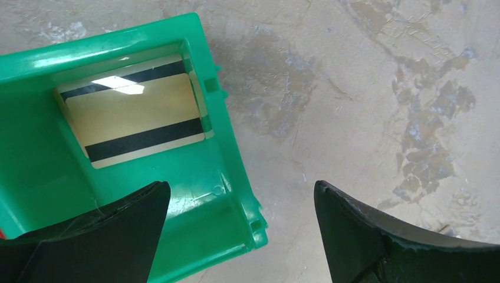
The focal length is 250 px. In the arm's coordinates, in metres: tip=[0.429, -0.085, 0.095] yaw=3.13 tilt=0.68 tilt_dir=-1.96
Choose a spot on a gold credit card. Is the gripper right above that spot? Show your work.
Gold credit card: at (131, 111)
Going straight down, the gripper lands at: (240, 186)
Gap right in the image: about -0.065 m
Gap up in the image: about 0.039 m
Image right, in the arm's axes = (cos(yaw), sin(yaw)) = (cos(3.13), sin(3.13)) = (-1.000, 0.012)
Image up, in the arm's axes = (-sin(yaw), cos(yaw)) = (-0.012, -1.000)
Move = gap right * image right + gap up * image up = -0.065 * (-1.000, 0.012) + 0.039 * (-0.012, -1.000) = (0.065, -0.040) m
New position = tip + move = (0.429, -0.085) + (0.065, -0.040) = (0.494, -0.125) m
Length of the move = sqrt(0.065^2 + (-0.040)^2) = 0.076 m
Lined up (within 0.02 m)? 0.076 >= 0.02, so no
